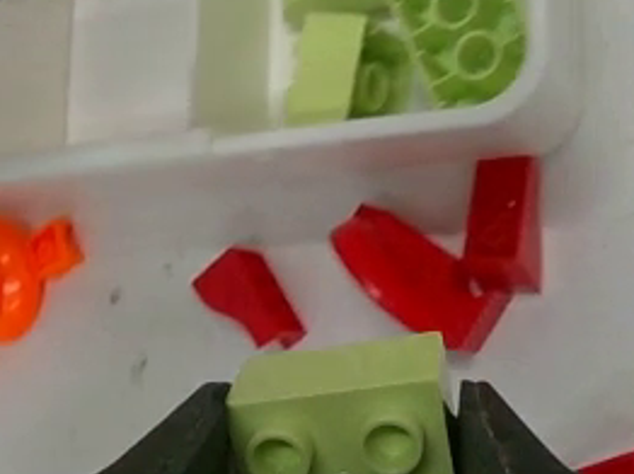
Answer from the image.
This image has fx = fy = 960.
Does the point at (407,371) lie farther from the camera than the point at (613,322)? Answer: No
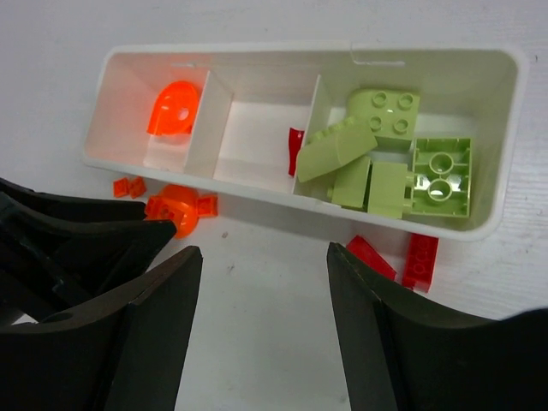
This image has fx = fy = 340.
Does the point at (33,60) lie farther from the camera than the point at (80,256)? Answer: Yes
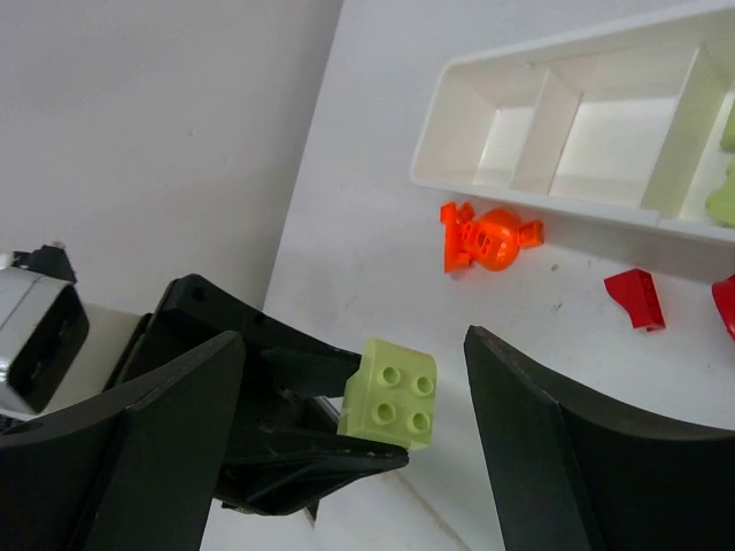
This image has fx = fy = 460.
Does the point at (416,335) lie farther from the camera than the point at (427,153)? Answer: Yes
